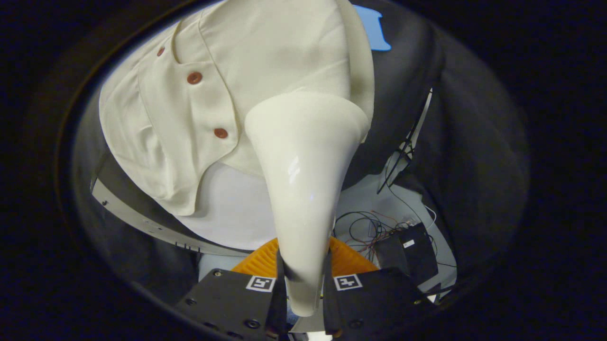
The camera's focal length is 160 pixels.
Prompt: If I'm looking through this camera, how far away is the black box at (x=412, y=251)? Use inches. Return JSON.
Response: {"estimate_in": 19.0}

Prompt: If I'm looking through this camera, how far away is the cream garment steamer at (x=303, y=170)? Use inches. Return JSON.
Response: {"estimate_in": 3.7}

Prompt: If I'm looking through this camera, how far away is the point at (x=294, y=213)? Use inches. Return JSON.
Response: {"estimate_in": 3.7}

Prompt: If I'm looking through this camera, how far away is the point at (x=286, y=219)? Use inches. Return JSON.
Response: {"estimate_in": 3.8}

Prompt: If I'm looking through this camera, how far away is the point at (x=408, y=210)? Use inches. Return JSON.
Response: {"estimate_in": 39.0}

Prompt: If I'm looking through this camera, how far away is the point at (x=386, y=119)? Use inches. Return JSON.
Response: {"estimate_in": 23.3}

